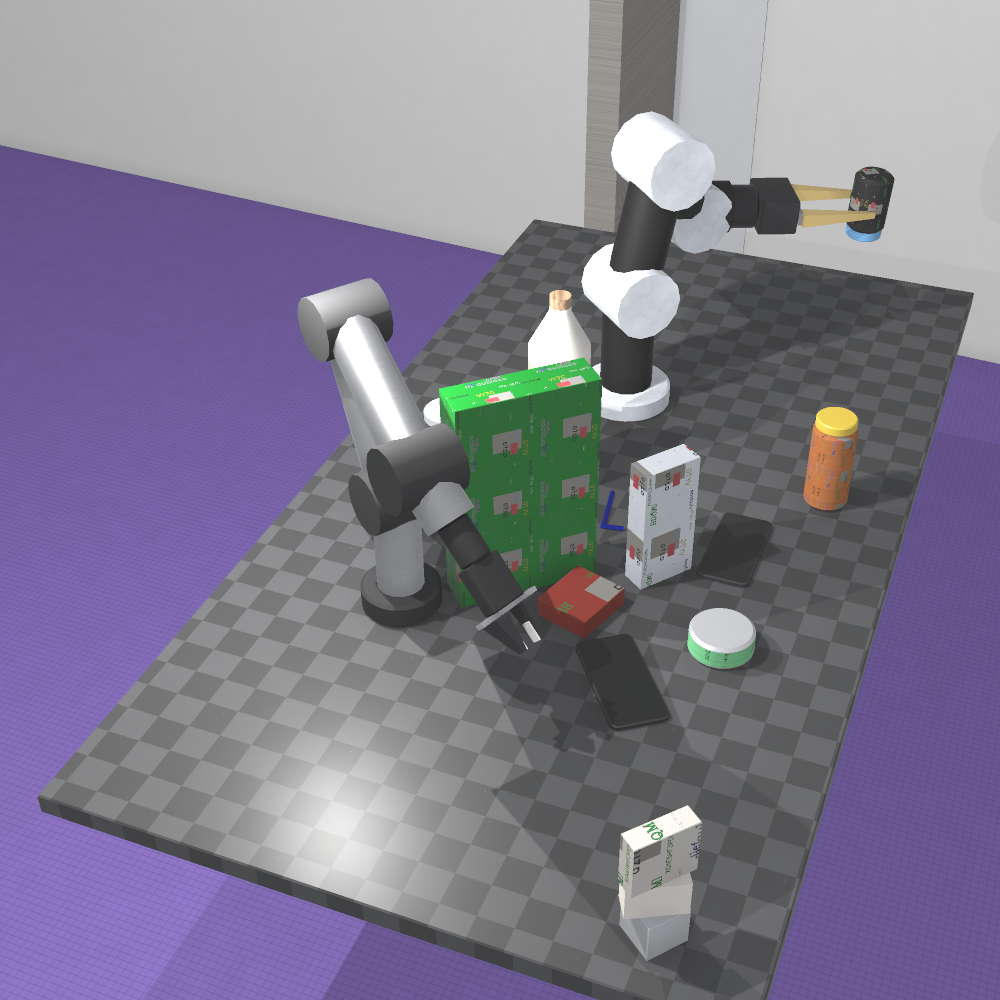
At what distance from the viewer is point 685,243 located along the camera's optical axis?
90.13 inches

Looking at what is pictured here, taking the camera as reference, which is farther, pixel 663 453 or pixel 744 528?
pixel 744 528

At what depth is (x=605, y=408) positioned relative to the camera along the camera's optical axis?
2.294m

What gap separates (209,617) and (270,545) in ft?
0.541

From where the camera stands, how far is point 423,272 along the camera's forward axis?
4.539 meters

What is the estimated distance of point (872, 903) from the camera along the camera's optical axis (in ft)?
8.544

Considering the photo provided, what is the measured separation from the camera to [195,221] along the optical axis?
4845mm

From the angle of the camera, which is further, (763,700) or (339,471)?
(339,471)

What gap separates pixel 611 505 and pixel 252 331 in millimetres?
2361

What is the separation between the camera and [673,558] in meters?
1.975

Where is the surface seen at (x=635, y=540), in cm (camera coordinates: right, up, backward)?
(18.0, -5.4, -194.1)

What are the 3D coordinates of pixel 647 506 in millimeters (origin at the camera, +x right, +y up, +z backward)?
(191, -8, -1890)

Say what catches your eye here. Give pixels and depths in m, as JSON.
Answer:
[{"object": "phone", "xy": [622, 682], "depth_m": 1.818}, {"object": "box", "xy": [530, 468], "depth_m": 1.855}]

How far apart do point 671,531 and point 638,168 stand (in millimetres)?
541

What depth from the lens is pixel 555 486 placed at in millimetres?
1887

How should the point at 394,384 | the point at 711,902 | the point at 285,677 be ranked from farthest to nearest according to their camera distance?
the point at 285,677 > the point at 394,384 > the point at 711,902

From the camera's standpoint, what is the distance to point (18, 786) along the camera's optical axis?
2849mm

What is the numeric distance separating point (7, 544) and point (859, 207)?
2.157m
